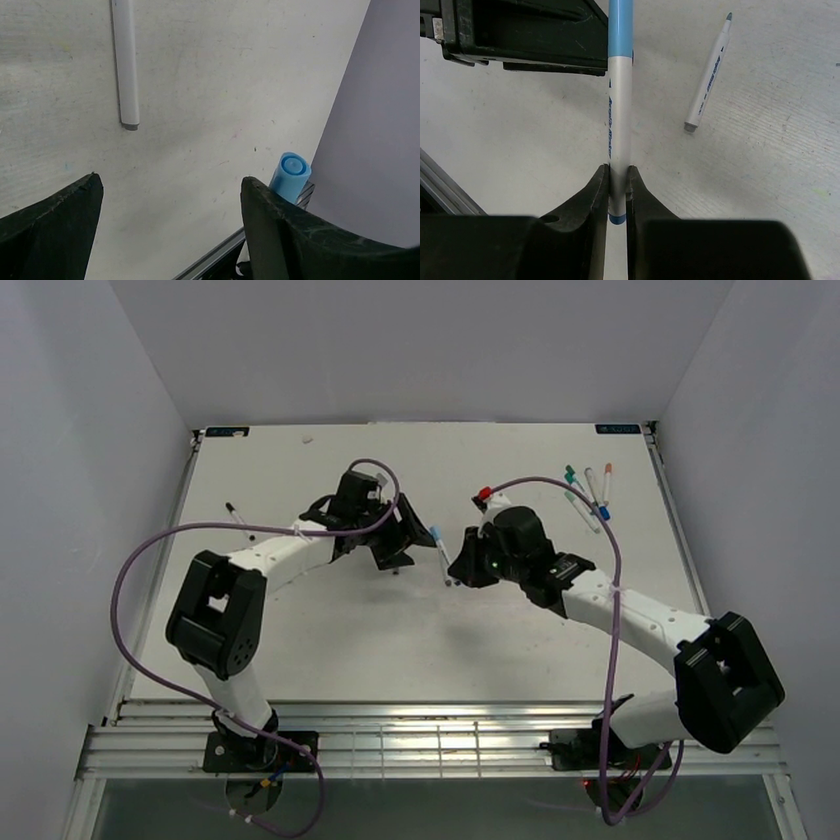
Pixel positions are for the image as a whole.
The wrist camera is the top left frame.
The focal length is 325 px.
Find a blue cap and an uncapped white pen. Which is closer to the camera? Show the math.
Blue cap: pixel (289, 176), depth ~ 12.0 cm
Uncapped white pen: pixel (124, 44), depth ~ 20.3 cm
Depths: 12.0 < 20.3
Closer to the camera: blue cap
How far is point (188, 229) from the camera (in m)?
0.39
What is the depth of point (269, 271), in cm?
10.0
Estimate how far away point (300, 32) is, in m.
0.39
